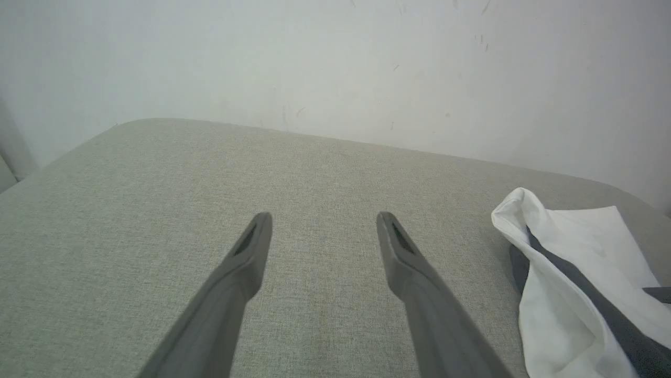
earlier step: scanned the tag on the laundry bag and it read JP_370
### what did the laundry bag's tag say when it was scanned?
the tag read JP_370.

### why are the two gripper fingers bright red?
they're not red, they're grey

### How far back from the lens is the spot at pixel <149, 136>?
Seen from the camera, the spot at pixel <149, 136> lies at a depth of 40.3 centimeters.

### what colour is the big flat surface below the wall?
it's a greyish beige.

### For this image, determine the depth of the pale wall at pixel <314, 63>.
The pale wall at pixel <314, 63> sits 57.0 centimeters from the camera.

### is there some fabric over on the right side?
yes, there is

